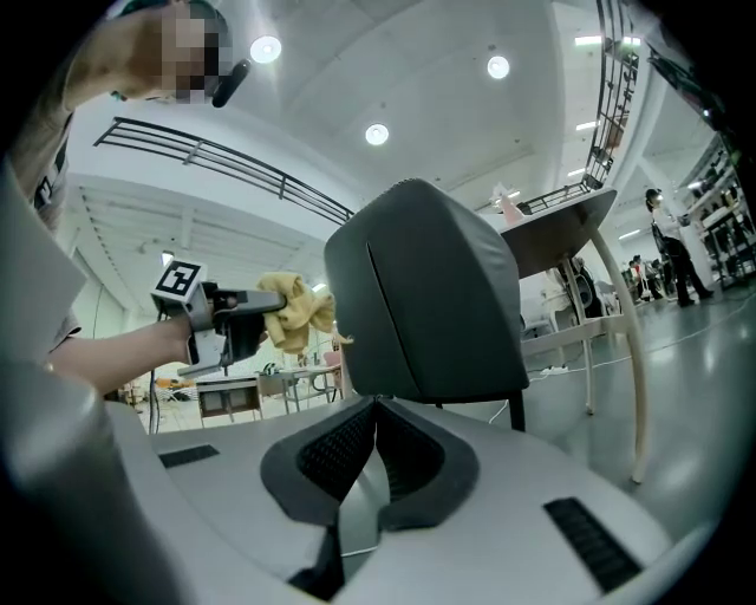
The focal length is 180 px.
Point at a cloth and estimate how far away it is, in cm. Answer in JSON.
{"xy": [295, 310], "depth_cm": 26.8}
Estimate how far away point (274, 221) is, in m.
2.091
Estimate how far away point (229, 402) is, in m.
1.410
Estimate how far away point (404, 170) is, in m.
5.164
